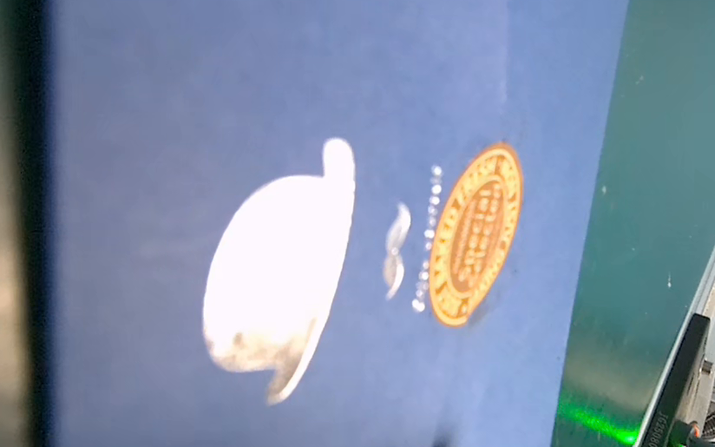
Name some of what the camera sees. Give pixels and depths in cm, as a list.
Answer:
- round gold seal (475, 233): 8.2 cm

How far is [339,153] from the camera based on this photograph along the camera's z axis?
0.179 feet

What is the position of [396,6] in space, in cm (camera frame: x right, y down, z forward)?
(0.4, -1.9, 5.3)

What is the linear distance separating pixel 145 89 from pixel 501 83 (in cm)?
4.6

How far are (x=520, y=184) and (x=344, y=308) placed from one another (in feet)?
0.13

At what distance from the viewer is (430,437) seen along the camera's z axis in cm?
8.9

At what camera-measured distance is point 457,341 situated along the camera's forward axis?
0.09m

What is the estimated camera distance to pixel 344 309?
6.4cm

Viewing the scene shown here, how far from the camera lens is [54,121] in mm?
40

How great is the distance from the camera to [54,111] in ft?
0.13

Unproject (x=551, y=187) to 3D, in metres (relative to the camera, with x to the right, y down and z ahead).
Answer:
(0.034, -0.006, 0.099)

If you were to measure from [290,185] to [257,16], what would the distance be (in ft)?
0.04

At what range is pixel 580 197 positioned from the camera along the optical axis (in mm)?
111

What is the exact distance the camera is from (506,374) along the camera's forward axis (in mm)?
105
